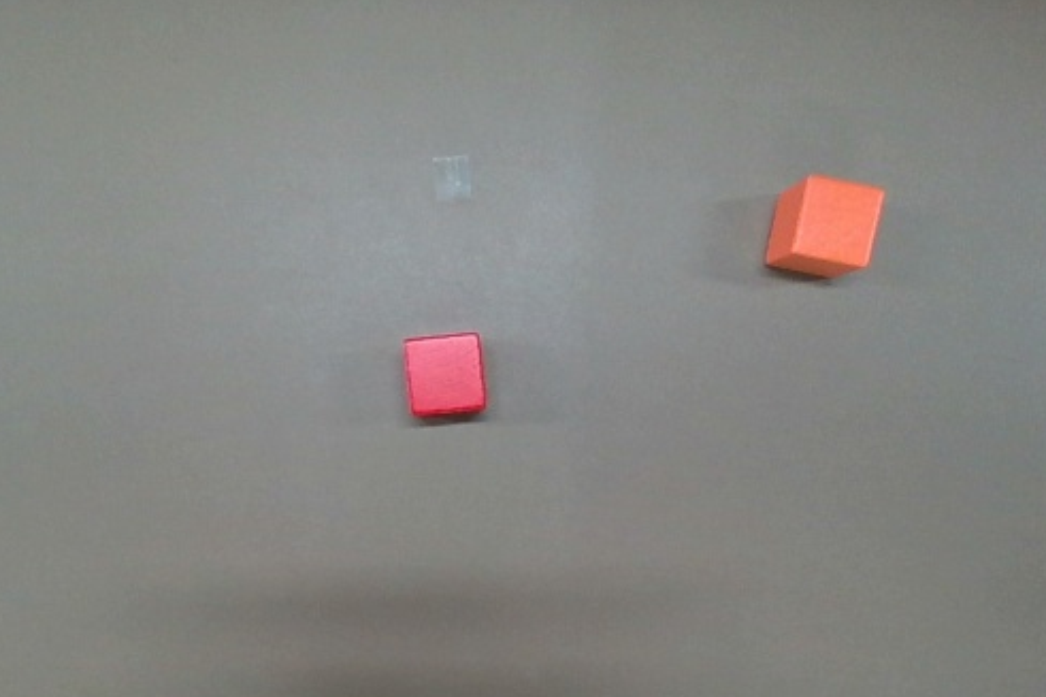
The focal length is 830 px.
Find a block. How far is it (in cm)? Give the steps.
Location: (827, 218)
Endpoints: (773, 216), (874, 236)
Apparent size = sqrt((874 - 773)**2 + (236 - 216)**2) = 103 px
Physical size ~ 6.2 cm
Distance = focal length * physical size / apparent size = 830 * 6.2 / 103 = 50.0 cm
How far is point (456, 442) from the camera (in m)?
0.58
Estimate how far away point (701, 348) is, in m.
0.57
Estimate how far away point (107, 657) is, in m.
0.60
